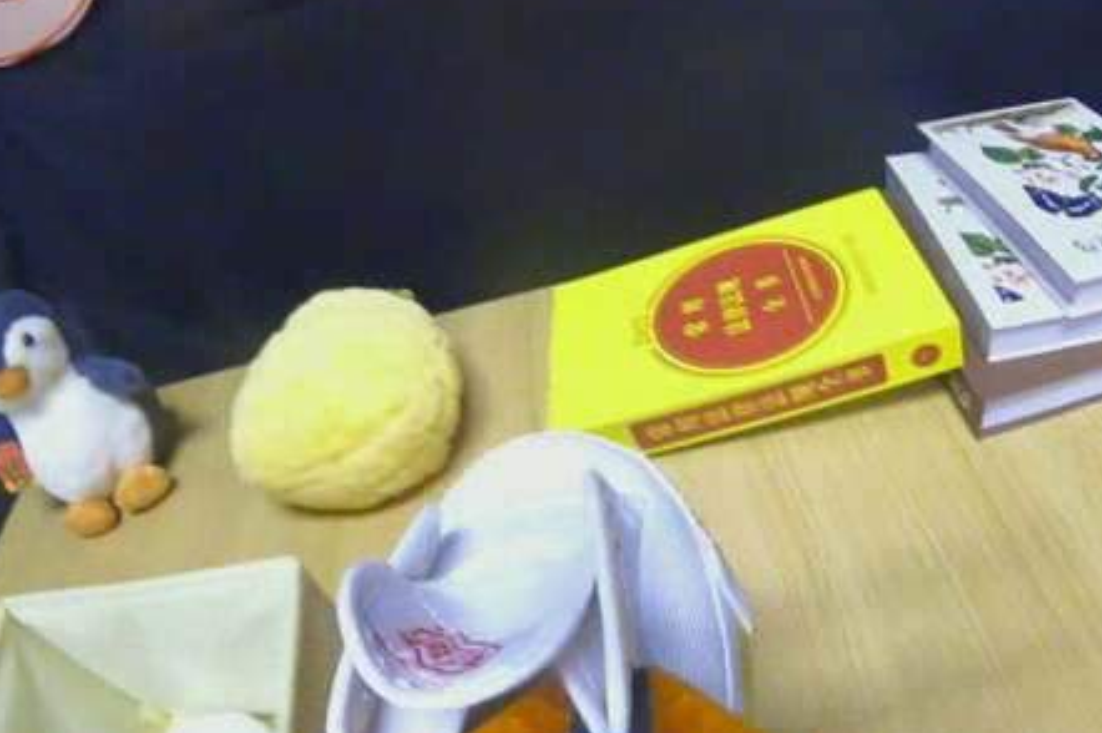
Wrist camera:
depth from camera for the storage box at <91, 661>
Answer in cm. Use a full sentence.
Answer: From where the picture was taken, the storage box at <91, 661> is about 32.1 centimeters away.
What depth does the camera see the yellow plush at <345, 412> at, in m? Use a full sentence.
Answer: The depth of the yellow plush at <345, 412> is 0.472 meters.
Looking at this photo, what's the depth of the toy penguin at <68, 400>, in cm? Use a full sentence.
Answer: The distance between the lens and the toy penguin at <68, 400> is 52.9 centimeters.
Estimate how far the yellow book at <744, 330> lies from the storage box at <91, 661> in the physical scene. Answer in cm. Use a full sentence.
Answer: The Euclidean distance from the storage box at <91, 661> to the yellow book at <744, 330> measures 43.7 centimeters.
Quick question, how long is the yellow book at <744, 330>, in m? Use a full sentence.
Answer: A ruler laid along the yellow book at <744, 330> would read about 0.256 meters.
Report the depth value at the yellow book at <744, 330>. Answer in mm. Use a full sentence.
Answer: From the viewpoint of this photo, the yellow book at <744, 330> is 505 millimeters away.
